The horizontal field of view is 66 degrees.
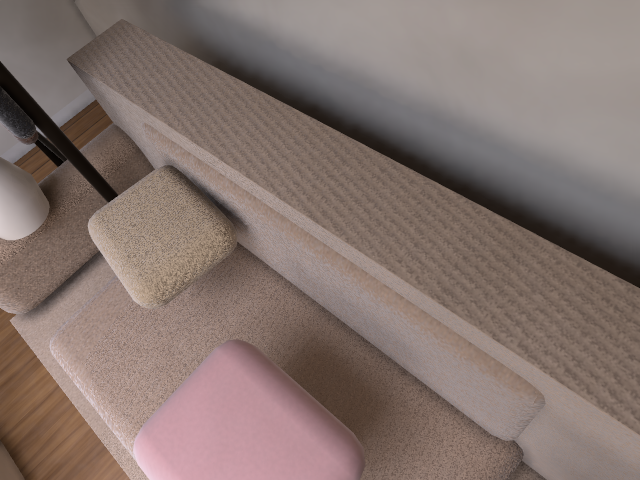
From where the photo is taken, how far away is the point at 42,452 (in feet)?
6.037

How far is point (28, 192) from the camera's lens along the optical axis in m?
1.455

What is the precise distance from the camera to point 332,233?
3.226 ft

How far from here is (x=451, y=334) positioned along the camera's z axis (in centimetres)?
91.4

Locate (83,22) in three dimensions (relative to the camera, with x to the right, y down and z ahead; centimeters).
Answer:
(-128.1, -117.8, 265.6)

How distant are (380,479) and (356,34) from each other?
3.558ft

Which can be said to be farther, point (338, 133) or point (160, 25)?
point (160, 25)

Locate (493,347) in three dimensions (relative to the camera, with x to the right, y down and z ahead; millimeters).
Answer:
(296, 184, 837)

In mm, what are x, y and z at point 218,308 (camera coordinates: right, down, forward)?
(-309, 209, 1494)

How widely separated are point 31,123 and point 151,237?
0.456 m

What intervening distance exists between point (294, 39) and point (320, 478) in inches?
45.22

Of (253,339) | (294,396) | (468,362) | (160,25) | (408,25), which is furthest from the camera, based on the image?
(160,25)

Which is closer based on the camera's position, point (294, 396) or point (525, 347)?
point (525, 347)

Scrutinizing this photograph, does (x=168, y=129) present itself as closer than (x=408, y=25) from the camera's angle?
No

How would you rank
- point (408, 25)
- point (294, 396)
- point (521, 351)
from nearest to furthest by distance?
1. point (521, 351)
2. point (294, 396)
3. point (408, 25)

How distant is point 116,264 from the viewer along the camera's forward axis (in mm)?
1266

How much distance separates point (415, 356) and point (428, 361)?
49mm

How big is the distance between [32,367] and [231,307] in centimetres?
112.9

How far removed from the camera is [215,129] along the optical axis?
1.207 metres

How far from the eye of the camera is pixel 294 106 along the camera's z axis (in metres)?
1.727

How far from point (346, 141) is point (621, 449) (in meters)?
0.769

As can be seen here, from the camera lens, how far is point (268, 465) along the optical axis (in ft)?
3.013

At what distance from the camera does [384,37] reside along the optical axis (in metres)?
1.159
